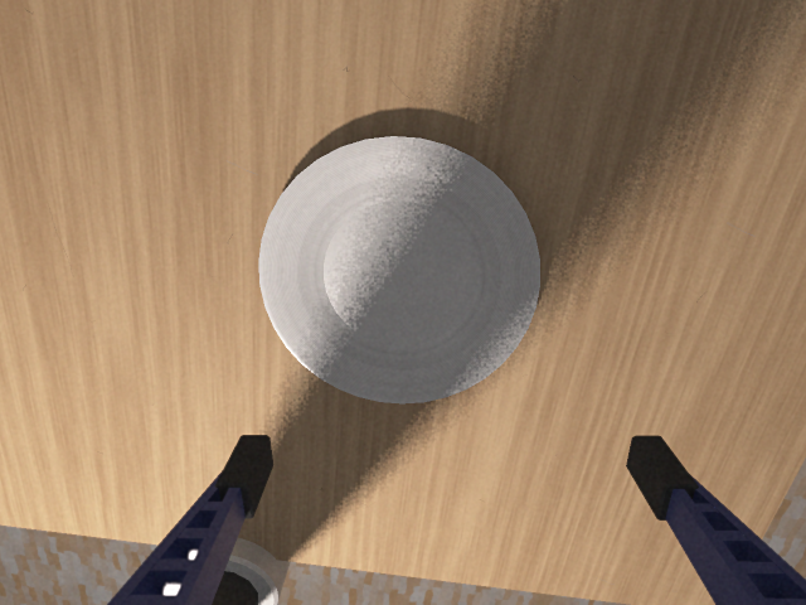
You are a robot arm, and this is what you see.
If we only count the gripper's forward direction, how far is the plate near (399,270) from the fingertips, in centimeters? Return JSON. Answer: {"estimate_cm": 19.0}
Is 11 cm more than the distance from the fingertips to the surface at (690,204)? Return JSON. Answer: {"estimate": false}
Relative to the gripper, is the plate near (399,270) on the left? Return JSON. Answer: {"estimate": true}
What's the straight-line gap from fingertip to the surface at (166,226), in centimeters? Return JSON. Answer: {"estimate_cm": 26.3}
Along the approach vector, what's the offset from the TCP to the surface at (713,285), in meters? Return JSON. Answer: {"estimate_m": 0.186}
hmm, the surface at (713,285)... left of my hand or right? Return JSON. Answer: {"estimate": "right"}
